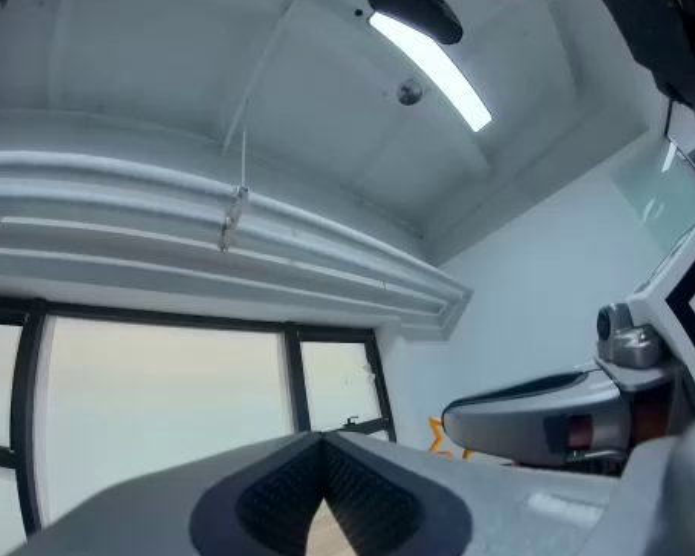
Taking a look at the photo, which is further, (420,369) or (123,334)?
(420,369)

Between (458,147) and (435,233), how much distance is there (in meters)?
1.060

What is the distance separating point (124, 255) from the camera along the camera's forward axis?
89.4 cm

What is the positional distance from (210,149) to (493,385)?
3.305 metres

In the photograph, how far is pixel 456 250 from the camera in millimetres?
2699

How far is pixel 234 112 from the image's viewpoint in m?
1.470

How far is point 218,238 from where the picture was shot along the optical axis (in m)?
1.033

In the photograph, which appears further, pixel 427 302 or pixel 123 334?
pixel 427 302

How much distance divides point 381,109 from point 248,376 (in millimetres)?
2285

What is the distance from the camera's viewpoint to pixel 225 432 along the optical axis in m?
1.027

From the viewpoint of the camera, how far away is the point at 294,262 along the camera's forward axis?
1.454m

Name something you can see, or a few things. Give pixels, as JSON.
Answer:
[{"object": "star", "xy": [440, 434]}]

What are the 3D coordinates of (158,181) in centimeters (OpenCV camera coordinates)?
(-70.0, -40.1, 70.0)

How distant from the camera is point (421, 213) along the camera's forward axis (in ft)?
9.612

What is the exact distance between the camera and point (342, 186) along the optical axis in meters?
2.328

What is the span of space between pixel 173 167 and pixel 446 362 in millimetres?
3023

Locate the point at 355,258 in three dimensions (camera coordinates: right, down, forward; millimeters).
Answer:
(56, -132, 1544)

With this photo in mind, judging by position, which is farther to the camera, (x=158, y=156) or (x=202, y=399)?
(x=158, y=156)
